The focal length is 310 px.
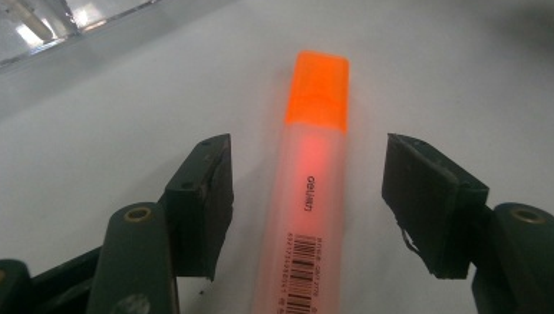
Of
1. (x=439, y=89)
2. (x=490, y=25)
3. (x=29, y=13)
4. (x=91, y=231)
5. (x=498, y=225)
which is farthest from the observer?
(x=490, y=25)

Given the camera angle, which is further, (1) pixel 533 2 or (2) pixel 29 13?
(1) pixel 533 2

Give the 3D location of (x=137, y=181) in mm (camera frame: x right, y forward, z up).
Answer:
(-51, 114, -9)

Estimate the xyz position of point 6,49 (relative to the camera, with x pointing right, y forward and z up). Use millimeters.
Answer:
(-114, 129, 45)

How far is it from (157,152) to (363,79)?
0.333ft

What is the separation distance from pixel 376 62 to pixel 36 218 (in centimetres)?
15.9

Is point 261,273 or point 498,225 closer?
point 498,225

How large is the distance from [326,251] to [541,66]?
0.175m

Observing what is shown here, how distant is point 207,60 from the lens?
5.81 inches

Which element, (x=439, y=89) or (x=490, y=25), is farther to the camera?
(x=490, y=25)

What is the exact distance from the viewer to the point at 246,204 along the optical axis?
115mm

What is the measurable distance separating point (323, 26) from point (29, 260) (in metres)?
0.163

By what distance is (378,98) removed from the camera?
0.147m

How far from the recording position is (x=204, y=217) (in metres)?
0.068

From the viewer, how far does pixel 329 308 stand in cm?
8.7

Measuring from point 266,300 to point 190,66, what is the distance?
0.107 m

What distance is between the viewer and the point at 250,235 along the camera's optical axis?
0.358ft

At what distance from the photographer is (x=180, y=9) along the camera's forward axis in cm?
16.3

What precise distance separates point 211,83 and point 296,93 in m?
0.041

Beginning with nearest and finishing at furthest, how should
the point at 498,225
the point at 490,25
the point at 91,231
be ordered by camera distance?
the point at 498,225
the point at 91,231
the point at 490,25

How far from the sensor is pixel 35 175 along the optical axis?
0.111 metres

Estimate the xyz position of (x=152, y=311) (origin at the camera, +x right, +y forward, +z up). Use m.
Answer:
(-0.017, 0.043, -0.022)

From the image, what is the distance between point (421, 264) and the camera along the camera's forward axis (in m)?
0.110
